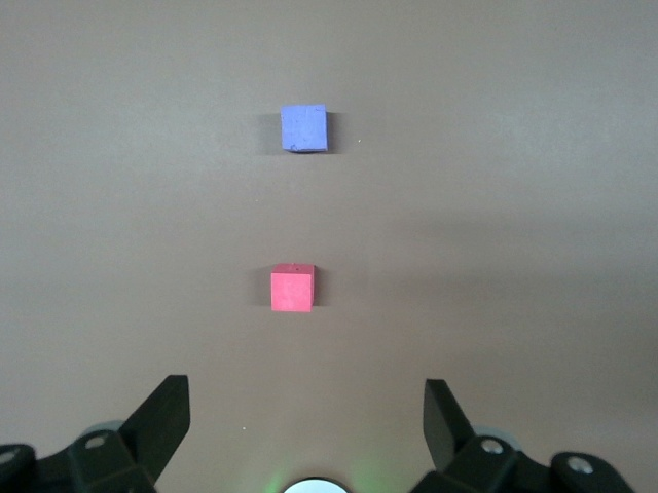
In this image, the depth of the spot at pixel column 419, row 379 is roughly 0.680 meters.
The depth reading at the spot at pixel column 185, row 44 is 0.585 meters.
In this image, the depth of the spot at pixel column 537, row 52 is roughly 0.579 meters.
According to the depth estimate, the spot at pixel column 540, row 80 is 0.587 meters from the camera.
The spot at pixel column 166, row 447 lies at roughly 0.132 meters from the camera.
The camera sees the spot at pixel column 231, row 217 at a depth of 0.633 meters.
